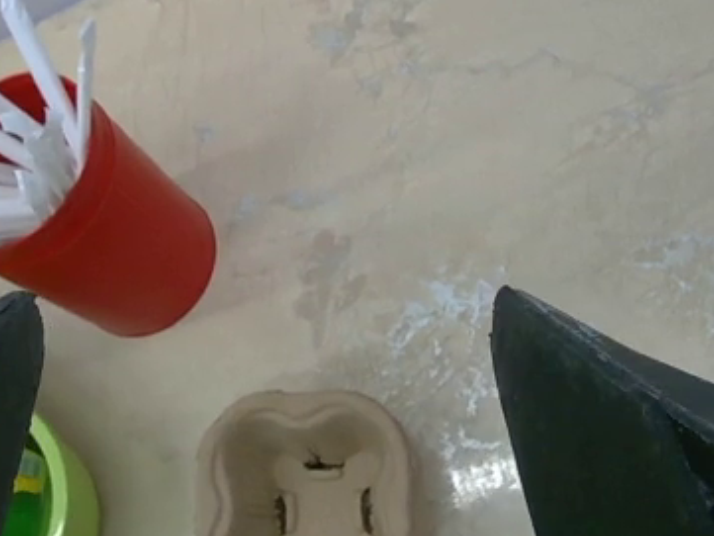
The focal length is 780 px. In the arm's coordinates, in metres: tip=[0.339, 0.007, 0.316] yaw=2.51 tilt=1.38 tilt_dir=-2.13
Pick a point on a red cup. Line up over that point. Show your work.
Red cup: at (121, 256)
Where the gripper would land: (477, 504)
Offset right in the image ≈ -0.161 m
Offset up in the image ≈ 0.123 m
Image right, in the arm's axes = (cos(yaw), sin(yaw)) = (cos(2.51), sin(2.51)) = (-0.807, 0.590)
Image up, in the arm's axes = (-sin(yaw), cos(yaw)) = (-0.590, -0.807)
Move = offset right · image right + offset up · image up = -0.161 · (-0.807, 0.590) + 0.123 · (-0.590, -0.807) = (0.057, -0.194) m
Target = tip + move = (0.339, 0.007) + (0.057, -0.194) = (0.396, -0.187) m
Distance to move = √(0.057² + (-0.194)²) = 0.202 m
Lined up already (within 0.02 m)? 0.202 ≥ 0.02, so no
